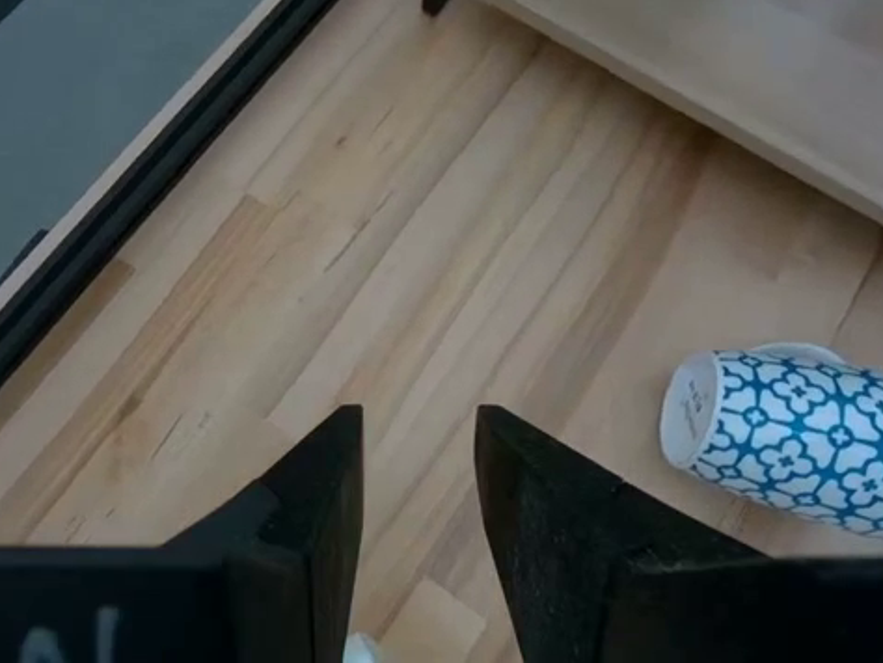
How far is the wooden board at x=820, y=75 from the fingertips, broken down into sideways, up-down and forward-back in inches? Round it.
10 in right, 3 in up, 12 in forward
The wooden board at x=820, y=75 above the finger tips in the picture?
yes
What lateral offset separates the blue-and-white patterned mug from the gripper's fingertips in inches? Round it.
8 in right
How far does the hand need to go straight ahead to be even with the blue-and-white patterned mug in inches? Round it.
6 in
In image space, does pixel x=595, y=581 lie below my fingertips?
yes
